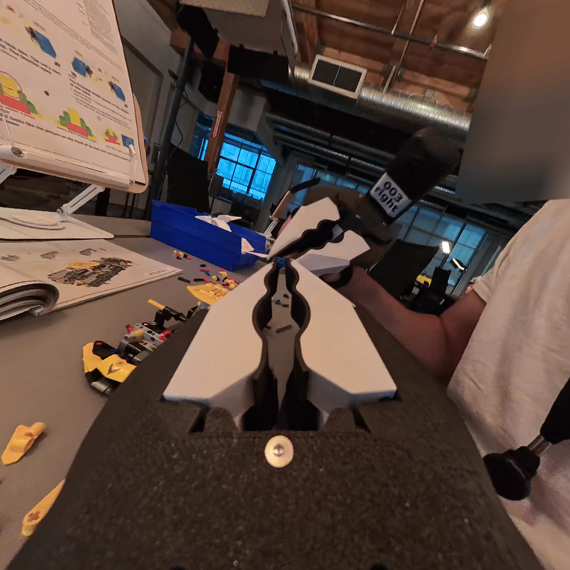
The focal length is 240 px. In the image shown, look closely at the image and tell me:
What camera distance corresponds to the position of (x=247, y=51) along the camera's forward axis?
0.803 m

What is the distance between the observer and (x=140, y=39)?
3.690m

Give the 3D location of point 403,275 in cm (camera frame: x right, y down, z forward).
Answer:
(62.0, -4.9, 124.7)

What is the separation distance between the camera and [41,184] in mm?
2331

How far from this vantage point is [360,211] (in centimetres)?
24.1

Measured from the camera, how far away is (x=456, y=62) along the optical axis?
2.976m

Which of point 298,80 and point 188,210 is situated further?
point 298,80

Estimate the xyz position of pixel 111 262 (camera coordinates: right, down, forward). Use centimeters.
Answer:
(-31.2, -4.0, 43.0)

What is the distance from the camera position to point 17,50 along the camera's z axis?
1.145ft

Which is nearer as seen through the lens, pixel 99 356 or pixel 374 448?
pixel 374 448

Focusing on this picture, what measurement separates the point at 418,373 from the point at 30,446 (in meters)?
0.221

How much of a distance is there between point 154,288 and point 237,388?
39.5 cm

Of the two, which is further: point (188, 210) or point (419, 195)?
point (188, 210)

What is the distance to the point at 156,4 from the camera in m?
3.651

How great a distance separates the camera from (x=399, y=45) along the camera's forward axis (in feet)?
8.900

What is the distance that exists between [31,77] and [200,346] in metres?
0.570

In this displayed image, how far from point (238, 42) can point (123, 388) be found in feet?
3.600

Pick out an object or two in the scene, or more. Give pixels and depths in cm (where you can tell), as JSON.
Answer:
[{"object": "blue bin", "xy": [197, 234], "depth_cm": 64.3}, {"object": "open instruction booklet", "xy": [92, 271], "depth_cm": 37.5}, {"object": "grey table", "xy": [46, 354], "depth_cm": 21.2}, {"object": "small blue pin", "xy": [280, 262]}]
